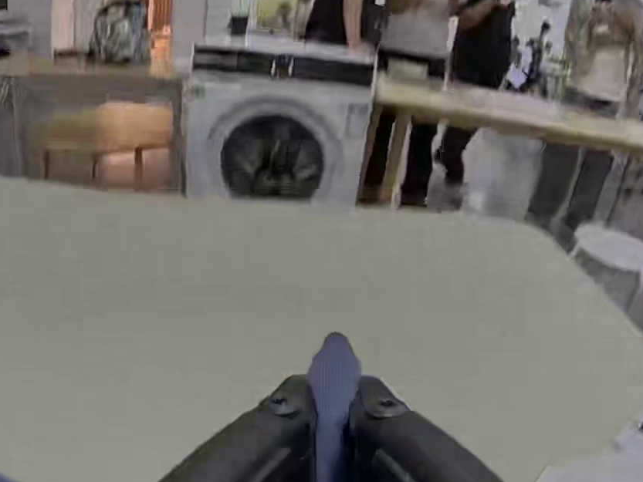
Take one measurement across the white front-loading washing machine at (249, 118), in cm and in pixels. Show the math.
Real size ≈ 58.8 cm
Endpoints: (184, 115), (367, 124)
Size in the image = √((367 - 184)² + (124 - 115)²) = 183 px
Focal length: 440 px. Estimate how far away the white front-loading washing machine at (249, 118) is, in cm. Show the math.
Depth = focal length × real size / size in the image = 440 × 58.8 / 183 = 141.4 cm
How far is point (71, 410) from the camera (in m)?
0.368
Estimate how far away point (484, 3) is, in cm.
209.3
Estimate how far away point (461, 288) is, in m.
0.692
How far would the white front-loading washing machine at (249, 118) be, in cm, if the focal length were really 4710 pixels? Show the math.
Depth = focal length × real size / size in the image = 4710 × 58.8 / 183 = 1513.4 cm
